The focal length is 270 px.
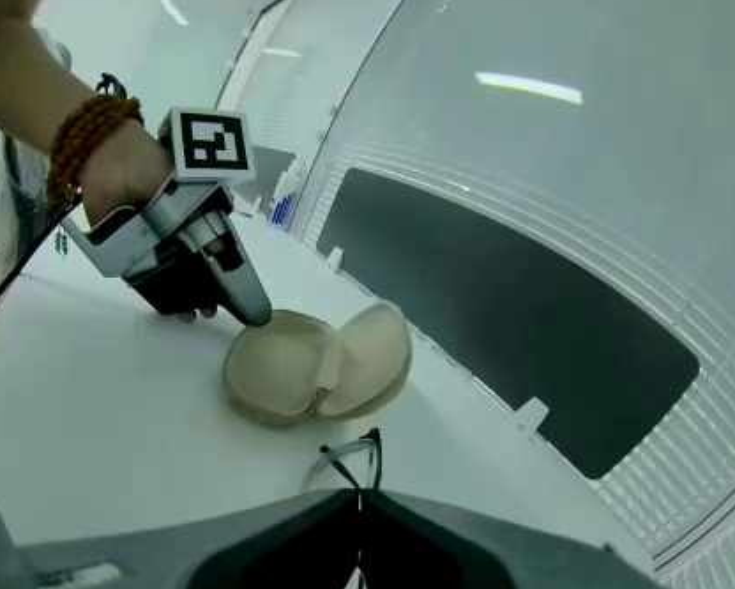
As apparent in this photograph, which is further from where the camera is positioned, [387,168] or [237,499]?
[387,168]

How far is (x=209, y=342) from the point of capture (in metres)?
0.231

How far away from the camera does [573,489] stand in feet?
0.774

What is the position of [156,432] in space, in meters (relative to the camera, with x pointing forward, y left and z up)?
(0.127, 0.137, -0.081)

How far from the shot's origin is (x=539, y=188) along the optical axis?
400 millimetres

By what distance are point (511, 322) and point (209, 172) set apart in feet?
1.329

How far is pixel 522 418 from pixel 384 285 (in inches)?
13.97

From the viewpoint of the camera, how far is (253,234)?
66.6 cm

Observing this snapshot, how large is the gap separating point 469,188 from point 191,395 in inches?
20.82

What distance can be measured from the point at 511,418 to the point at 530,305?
0.171 meters

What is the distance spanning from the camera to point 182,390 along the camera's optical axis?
168mm

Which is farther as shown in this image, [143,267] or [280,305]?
[280,305]

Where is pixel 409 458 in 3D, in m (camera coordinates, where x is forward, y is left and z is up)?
(0.200, -0.037, -0.140)

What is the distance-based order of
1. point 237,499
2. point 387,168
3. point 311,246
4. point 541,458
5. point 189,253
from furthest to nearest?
point 311,246 → point 387,168 → point 541,458 → point 189,253 → point 237,499

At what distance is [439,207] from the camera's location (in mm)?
490

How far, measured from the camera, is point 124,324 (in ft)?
0.653

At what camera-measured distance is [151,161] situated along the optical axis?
163 mm
